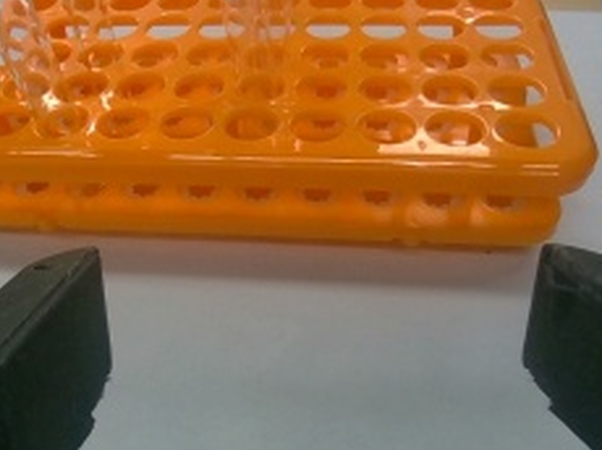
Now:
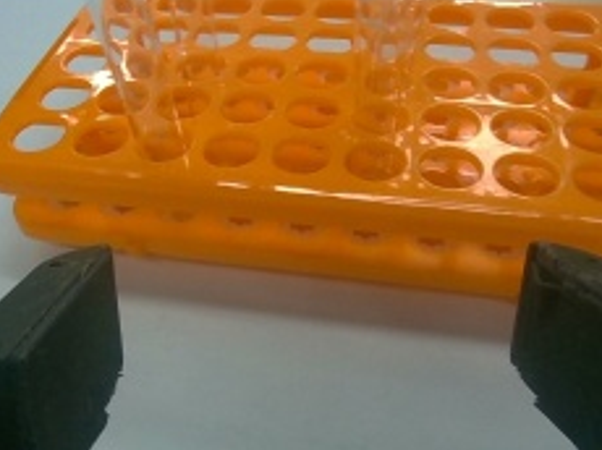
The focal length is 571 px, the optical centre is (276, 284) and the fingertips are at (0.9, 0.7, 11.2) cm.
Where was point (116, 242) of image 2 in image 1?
[28, 218]
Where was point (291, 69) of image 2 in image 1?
[182, 52]
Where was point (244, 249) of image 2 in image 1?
[148, 216]
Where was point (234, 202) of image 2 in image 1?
[130, 170]
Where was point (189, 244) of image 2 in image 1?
[96, 215]
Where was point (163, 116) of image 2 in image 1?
[61, 99]
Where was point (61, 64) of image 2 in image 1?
out of view
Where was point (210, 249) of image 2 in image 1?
[116, 219]
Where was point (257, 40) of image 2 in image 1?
[153, 31]
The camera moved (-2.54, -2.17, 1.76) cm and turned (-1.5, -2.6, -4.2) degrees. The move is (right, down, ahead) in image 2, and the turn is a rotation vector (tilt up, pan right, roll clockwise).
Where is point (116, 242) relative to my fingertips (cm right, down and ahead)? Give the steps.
Same point in image 1: (28, 218)
Lens distortion: small
With the camera's turn undone = (28, 218) rotated by (1.5, 2.6, 4.2) degrees = (63, 187)
Disparity in y = 187 − 242 = -55 px
Pixels from centre = 187 − 284 = -97 px
Depth = (focal length × move down − pixels from centre × move ahead) / disparity = (571 × (-2.17) − (-97) × 1.76) / (-55) = (-1239.07 − (-170.72)) / (-55) = -1068.35 / (-55) = 19.4 cm
Right of the camera = (x − centre x) × depth / focal length = (116 − 276) × 19.4 / 571 = -5.4 cm
Down from the camera = (y − centre y) × depth / focal length = (242 − 284) × 19.4 / 571 = -1.4 cm
From the fingertips = (right, down, depth) − fingertips = (-5.4, -1.4, 19.4) − (0.9, 0.7, 11.2) = (-6.3, -2.1, 8.2) cm
Between the fingers? no
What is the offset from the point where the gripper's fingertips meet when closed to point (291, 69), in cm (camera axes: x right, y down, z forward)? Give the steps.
Same point in image 1: (182, 52)
Lens distortion: small
With the camera's turn undone = (182, 52) rotated by (1.5, 2.6, 4.2) degrees = (225, 30)
Disparity in x = 225 − 291 = -66 px
Pixels from centre = 225 − 276 = -51 px
Depth = (focal length × move right − pixels from centre × move ahead) / disparity = (571 × (-2.54) − (-51) × 1.76) / (-66) = (-1450.34 − (-89.76)) / (-66) = -1360.58 / (-66) = 20.6 cm
Right of the camera = (x − centre x) × depth / focal length = (291 − 276) × 20.6 / 571 = 0.5 cm
Down from the camera = (y − centre y) × depth / focal length = (69 − 284) × 20.6 / 571 = -7.8 cm
From the fingertips = (right, down, depth) − fingertips = (0.5, -7.8, 20.6) − (0.9, 0.7, 11.2) = (-0.4, -8.5, 9.4) cm
Between the fingers? no
